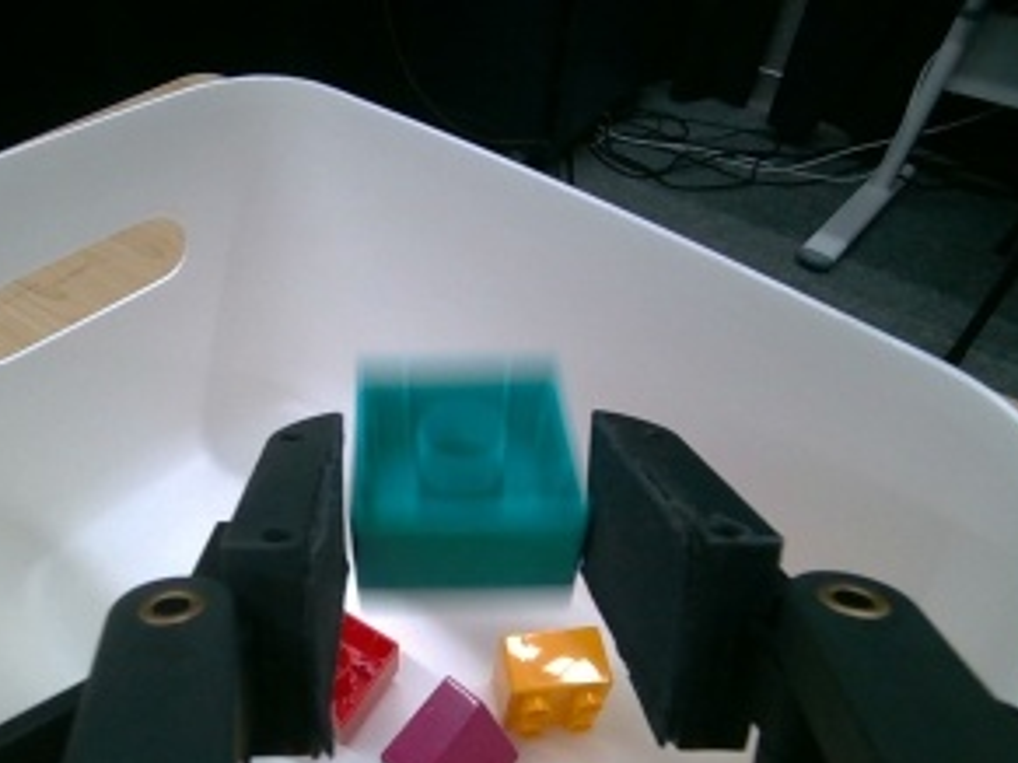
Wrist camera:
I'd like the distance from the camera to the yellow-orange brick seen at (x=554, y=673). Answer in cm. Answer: 22.6cm
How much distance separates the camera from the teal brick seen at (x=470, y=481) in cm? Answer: 9.2cm
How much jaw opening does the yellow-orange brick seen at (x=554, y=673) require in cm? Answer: 3.3cm
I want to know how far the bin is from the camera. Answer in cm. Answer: 22.7cm
